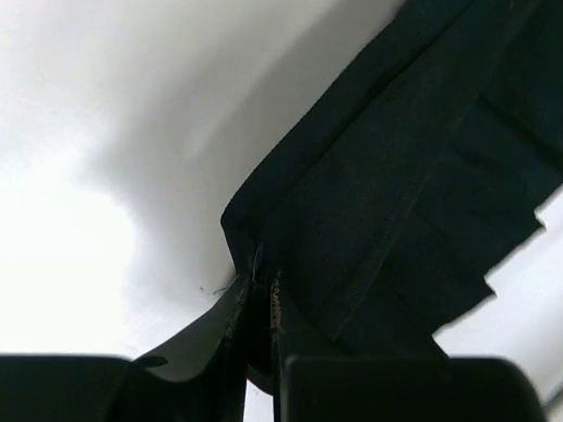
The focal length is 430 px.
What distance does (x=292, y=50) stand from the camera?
31.4 centimetres

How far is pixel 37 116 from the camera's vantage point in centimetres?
27.6

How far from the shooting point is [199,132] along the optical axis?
30.4cm

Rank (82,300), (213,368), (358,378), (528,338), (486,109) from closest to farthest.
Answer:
(358,378)
(213,368)
(82,300)
(486,109)
(528,338)

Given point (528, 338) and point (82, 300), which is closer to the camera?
point (82, 300)

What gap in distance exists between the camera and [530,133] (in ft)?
1.148

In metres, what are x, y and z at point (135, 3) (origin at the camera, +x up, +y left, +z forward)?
(0.135, 0.095, 0.282)

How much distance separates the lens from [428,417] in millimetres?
31

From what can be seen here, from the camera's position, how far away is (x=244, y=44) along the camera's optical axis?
0.998 feet

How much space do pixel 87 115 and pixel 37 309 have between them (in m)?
0.139

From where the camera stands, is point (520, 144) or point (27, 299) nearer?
point (27, 299)

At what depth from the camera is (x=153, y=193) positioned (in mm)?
302

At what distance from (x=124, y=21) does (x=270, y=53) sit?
98mm

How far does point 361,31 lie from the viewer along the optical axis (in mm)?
325

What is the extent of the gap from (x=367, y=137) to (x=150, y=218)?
161 mm

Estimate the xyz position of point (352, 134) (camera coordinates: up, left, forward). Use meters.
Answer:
(0.051, -0.048, 0.292)

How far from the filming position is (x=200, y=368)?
68 millimetres

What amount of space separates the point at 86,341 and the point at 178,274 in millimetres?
82

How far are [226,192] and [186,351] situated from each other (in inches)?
9.46

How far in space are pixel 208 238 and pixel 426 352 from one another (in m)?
0.206

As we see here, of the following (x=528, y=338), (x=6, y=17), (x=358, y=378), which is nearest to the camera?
(x=358, y=378)

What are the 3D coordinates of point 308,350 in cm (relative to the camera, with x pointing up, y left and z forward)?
(-2.7, -0.5, 8.1)

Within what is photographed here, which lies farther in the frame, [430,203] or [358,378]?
[430,203]
